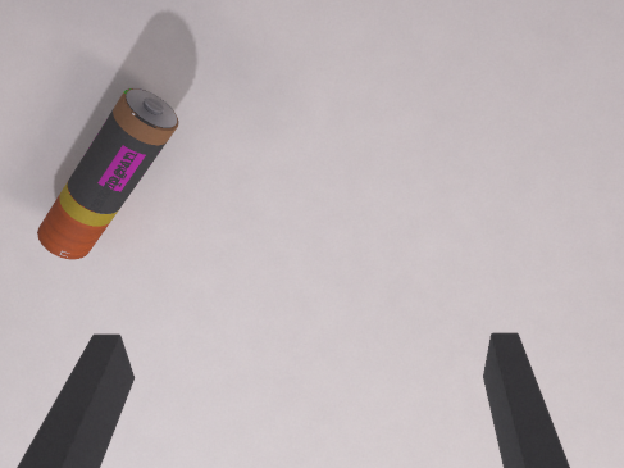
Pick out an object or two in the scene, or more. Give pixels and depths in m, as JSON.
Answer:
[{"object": "battery", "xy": [108, 173], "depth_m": 0.147}]

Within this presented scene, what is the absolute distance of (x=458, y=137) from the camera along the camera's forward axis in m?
0.15

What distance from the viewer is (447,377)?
0.680ft

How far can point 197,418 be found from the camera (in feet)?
0.74

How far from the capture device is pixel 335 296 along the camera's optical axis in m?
0.19

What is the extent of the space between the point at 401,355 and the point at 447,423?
0.140ft

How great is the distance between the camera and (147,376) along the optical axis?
0.694 feet

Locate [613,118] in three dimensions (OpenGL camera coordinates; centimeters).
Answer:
(7.9, 3.0, -14.7)

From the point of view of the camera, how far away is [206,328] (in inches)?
7.75

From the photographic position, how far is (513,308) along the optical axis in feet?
0.61

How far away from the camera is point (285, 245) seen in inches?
6.91

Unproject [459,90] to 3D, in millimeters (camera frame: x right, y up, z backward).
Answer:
(37, 36, -144)
